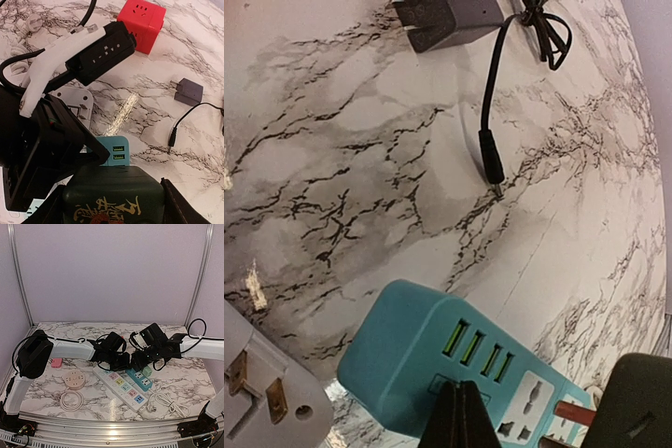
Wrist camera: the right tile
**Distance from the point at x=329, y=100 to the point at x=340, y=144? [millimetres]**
17 mm

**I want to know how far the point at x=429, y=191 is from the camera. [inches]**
5.0 in

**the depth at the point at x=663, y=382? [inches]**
2.4 in

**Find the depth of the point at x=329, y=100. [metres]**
0.100 m

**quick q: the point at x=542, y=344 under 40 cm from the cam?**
yes

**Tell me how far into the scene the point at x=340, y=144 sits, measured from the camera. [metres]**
0.103 m

